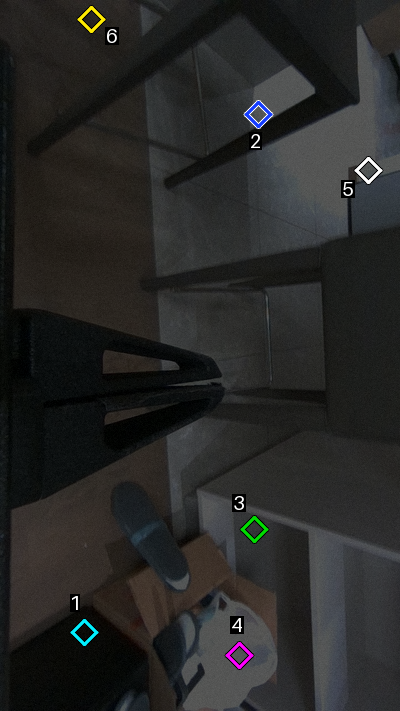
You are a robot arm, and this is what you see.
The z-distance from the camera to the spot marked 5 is 2175 millimetres.
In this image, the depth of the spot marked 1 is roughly 793 millimetres.
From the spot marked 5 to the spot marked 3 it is 2142 millimetres.
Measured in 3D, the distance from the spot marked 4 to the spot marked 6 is 1598 millimetres.
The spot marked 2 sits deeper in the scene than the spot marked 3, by 219 millimetres.
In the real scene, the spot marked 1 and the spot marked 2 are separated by 1797 millimetres, point to point.
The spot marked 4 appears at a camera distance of 857 millimetres.
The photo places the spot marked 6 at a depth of 888 millimetres.
